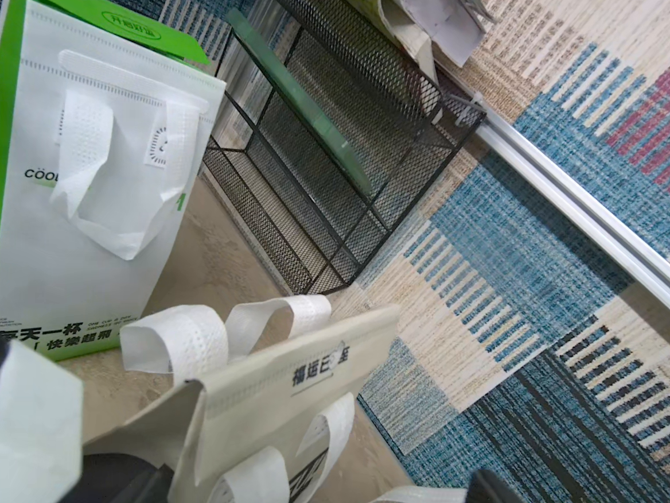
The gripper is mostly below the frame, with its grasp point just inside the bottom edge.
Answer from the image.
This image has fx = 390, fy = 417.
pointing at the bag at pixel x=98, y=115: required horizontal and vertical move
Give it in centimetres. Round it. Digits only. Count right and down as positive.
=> (-14, -7)
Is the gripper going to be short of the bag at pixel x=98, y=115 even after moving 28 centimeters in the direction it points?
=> No
